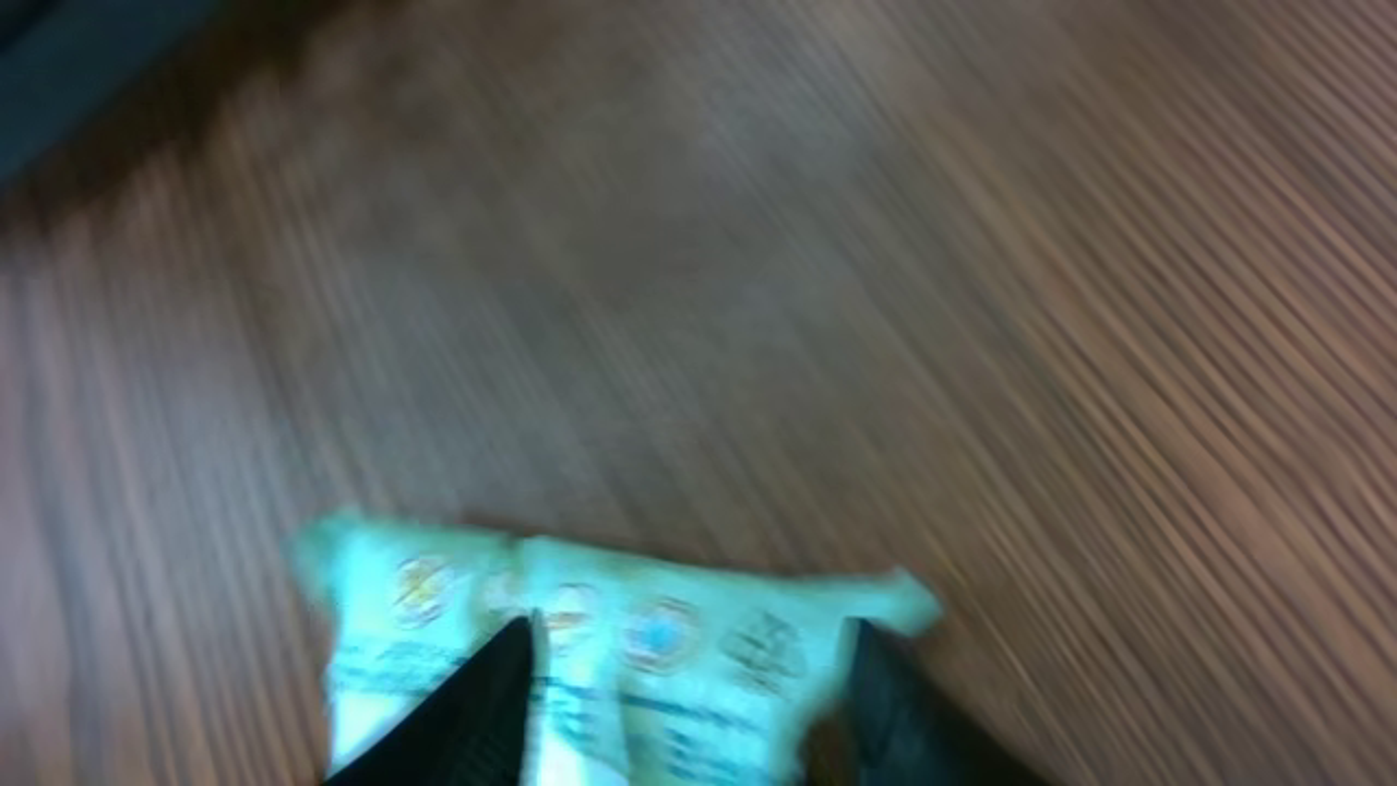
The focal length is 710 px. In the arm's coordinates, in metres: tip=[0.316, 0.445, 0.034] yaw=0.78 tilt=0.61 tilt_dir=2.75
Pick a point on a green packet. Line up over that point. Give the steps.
Green packet: pixel (690, 667)
Going straight down, the gripper lands at: (743, 606)
Offset right in the picture ≈ -0.008 m
Offset up in the picture ≈ -0.010 m
Picture right, in the arm's axes = (cos(yaw), sin(yaw)) = (cos(0.78), sin(0.78)) = (0.711, 0.703)
Picture up, in the arm's axes = (-sin(yaw), cos(yaw)) = (-0.703, 0.711)
Move = offset right × picture right + offset up × picture up = -0.008 × (0.711, 0.703) + (-0.010) × (-0.703, 0.711) = (0.001, -0.013) m
Target = tip + move = (0.316, 0.445) + (0.001, -0.013) = (0.317, 0.432) m
Length of the move = √(0.001² + (-0.013)²) = 0.013 m
Lined up before the move (within 0.02 m)? 0.013 < 0.02, so yes
